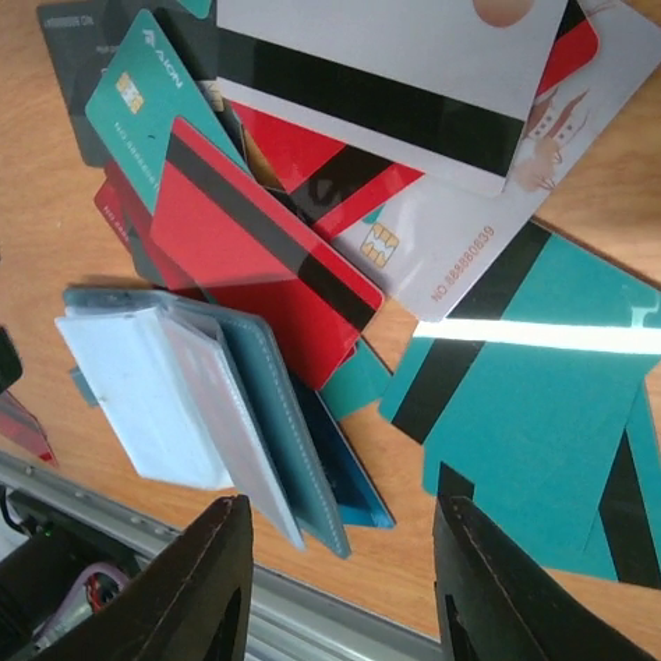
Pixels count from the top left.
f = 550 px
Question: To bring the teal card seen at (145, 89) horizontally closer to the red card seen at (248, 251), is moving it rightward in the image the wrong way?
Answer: No.

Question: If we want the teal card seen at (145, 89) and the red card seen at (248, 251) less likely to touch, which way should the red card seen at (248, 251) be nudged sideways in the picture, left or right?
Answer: Right.

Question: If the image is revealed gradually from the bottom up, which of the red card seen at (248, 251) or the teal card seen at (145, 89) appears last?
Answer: The teal card.

